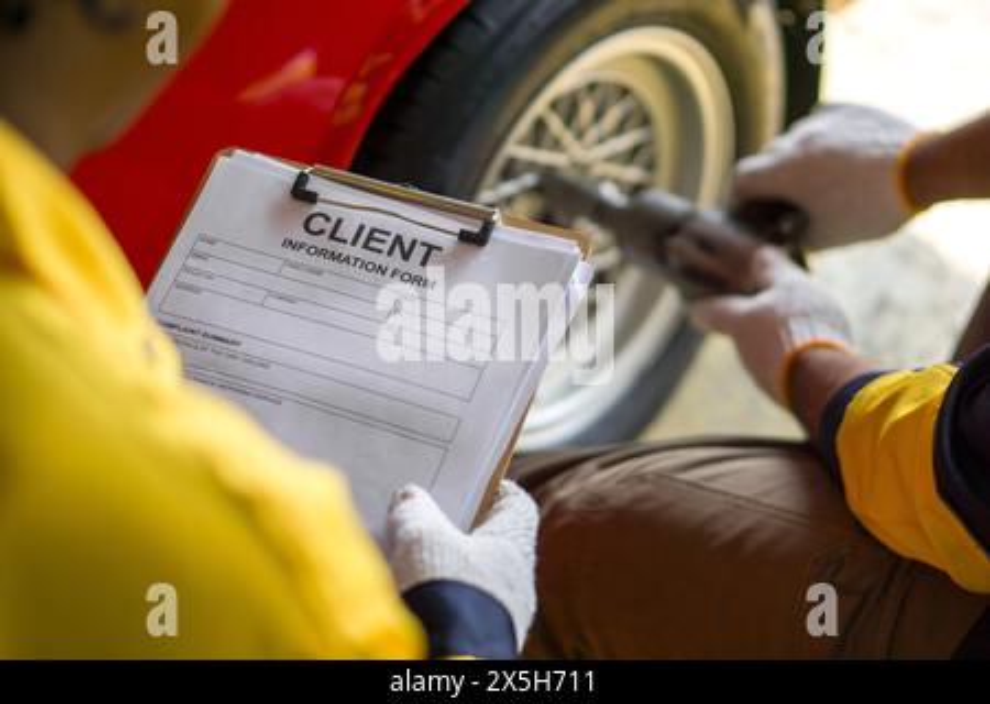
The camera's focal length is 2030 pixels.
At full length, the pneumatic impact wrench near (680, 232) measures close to 0.21 m.
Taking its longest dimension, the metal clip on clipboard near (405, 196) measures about 0.12 m.
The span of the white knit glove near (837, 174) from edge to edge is 0.11 m.
